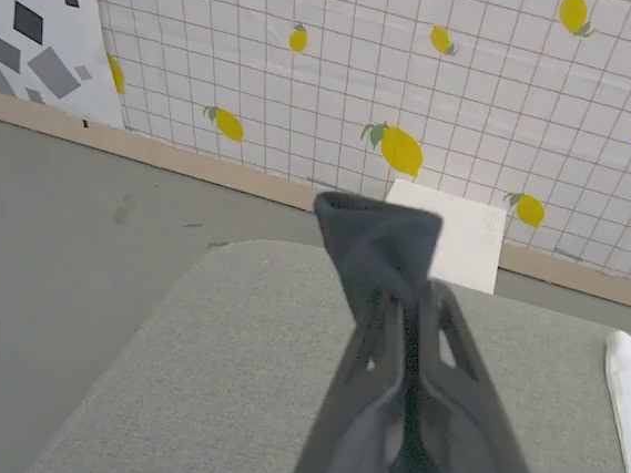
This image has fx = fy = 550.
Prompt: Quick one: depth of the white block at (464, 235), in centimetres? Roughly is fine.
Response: 94

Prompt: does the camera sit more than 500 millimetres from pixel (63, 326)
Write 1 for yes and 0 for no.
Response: 1

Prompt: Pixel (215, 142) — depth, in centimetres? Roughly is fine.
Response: 116

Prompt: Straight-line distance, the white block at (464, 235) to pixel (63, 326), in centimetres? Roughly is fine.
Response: 69

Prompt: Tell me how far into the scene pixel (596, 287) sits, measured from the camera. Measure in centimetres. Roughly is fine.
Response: 103

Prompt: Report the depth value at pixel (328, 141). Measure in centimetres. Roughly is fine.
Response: 105

